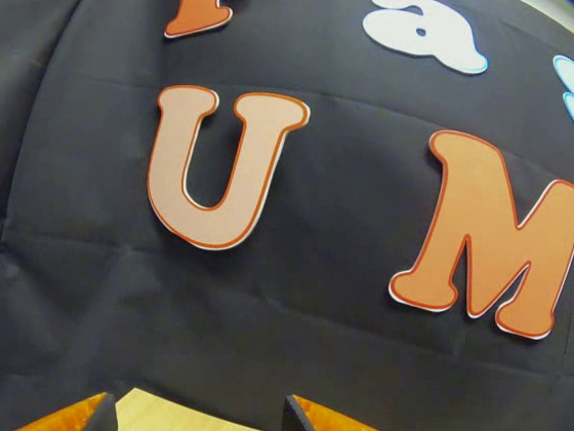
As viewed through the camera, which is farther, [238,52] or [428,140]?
[238,52]

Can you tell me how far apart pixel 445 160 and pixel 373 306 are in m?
0.29

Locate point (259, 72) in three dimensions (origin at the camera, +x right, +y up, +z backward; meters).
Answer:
(-0.032, 0.297, -0.549)

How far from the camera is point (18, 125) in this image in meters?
0.51

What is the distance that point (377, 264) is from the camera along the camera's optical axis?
19.84 inches

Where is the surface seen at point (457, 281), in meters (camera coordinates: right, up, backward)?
(0.283, -0.105, -0.473)

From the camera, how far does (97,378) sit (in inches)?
23.45

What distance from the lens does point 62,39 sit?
542 mm

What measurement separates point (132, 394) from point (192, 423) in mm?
163

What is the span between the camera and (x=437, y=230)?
18.77 inches

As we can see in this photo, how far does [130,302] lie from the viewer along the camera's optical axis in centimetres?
63.7

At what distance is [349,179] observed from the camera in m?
0.51

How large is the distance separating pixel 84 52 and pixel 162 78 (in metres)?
0.21

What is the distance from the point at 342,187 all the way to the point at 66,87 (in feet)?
2.03

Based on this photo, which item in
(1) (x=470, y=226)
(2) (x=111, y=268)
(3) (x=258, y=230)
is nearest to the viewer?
(1) (x=470, y=226)

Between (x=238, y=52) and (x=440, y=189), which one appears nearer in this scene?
(x=440, y=189)

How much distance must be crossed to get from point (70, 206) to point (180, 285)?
0.31 metres

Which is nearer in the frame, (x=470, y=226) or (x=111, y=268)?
(x=470, y=226)

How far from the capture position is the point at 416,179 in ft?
1.60

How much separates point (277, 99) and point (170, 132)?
238mm

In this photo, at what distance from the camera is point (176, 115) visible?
597 millimetres

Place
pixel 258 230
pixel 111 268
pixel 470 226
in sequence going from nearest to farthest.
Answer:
1. pixel 470 226
2. pixel 258 230
3. pixel 111 268

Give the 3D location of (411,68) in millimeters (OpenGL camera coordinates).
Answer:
(232, 292, -491)
